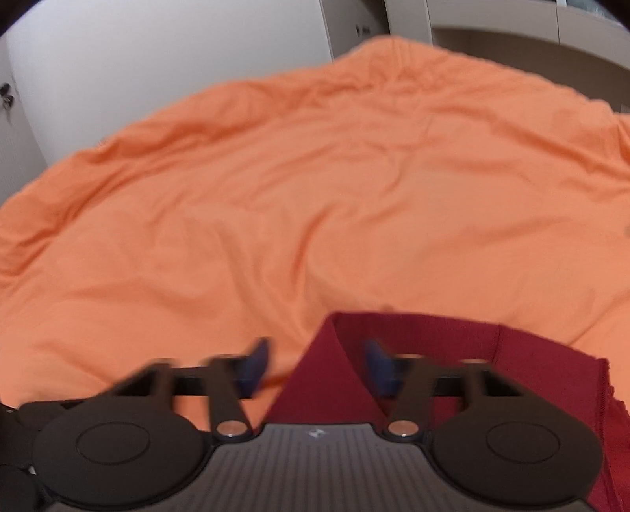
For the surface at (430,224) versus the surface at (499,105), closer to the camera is the surface at (430,224).
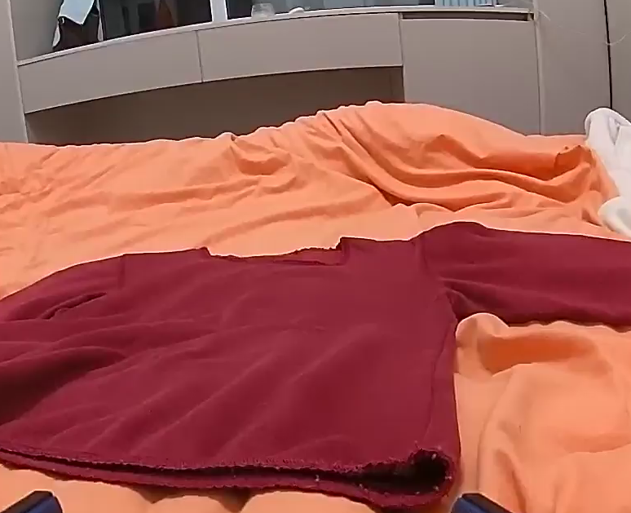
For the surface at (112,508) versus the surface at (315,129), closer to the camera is the surface at (112,508).
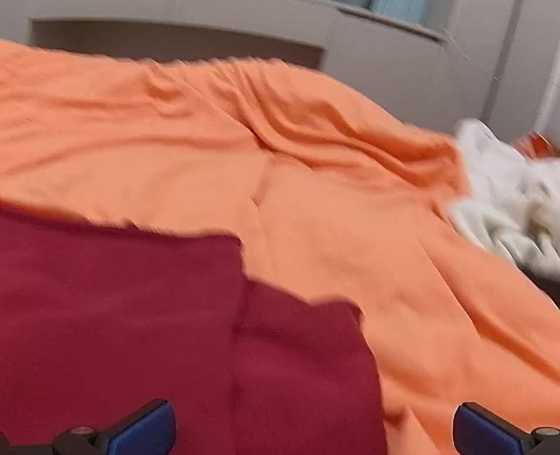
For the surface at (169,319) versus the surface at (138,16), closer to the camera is the surface at (169,319).
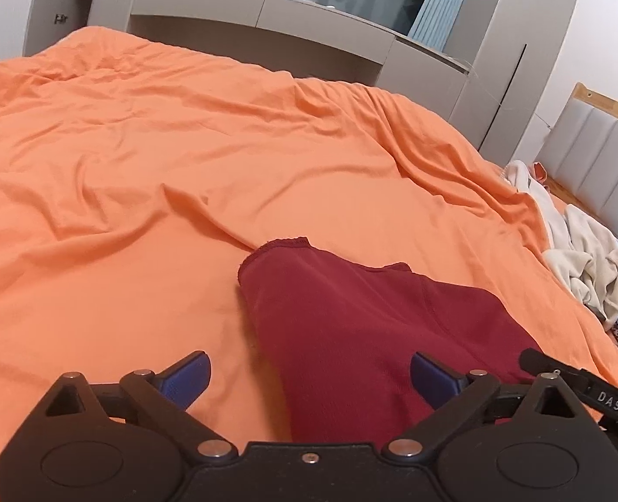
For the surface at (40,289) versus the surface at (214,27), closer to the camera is the surface at (40,289).
